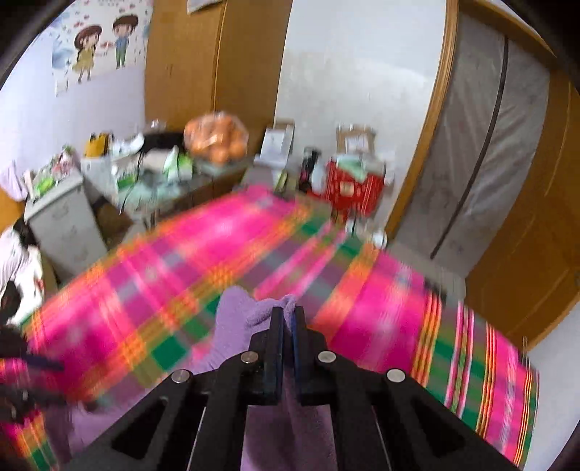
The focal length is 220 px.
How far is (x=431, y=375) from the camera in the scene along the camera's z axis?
20.2cm

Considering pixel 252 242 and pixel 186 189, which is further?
pixel 186 189

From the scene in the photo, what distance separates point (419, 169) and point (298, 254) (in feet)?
3.711

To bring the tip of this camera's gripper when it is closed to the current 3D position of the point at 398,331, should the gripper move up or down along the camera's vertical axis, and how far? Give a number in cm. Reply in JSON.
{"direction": "down", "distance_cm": 6.2}

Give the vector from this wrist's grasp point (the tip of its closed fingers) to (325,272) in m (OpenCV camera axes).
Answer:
(0.051, -0.011, 0.179)

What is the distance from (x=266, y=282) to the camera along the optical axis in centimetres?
28.2

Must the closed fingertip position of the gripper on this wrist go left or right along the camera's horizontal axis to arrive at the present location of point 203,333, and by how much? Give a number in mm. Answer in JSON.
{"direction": "left", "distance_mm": 92}

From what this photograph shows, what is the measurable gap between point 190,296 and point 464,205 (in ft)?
5.506

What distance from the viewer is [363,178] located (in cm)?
100.7

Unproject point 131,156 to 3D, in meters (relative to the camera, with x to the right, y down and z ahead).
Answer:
(-0.625, -0.393, 0.665)

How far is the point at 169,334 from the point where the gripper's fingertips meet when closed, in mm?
161

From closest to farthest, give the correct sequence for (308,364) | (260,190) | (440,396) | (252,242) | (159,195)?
(308,364)
(440,396)
(252,242)
(260,190)
(159,195)

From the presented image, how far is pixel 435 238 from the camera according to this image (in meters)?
1.423

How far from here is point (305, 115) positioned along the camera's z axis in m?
1.233

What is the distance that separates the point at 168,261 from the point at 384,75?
1.329 metres

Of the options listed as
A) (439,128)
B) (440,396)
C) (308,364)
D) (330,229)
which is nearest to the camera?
(308,364)

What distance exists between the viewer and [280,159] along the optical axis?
52.59 inches

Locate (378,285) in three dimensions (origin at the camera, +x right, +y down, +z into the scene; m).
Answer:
(0.132, 0.045, 0.303)

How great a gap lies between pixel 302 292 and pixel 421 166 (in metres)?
1.193

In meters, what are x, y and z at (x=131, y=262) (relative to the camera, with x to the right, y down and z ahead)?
(-0.227, 0.011, 0.266)

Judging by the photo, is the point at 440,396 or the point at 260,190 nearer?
the point at 440,396

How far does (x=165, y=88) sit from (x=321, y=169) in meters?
1.137

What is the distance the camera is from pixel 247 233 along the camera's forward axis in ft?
1.141

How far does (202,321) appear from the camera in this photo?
0.747ft

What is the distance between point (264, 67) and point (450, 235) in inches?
67.00

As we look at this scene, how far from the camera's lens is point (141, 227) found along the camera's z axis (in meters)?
1.327

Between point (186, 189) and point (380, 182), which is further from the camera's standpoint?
point (380, 182)
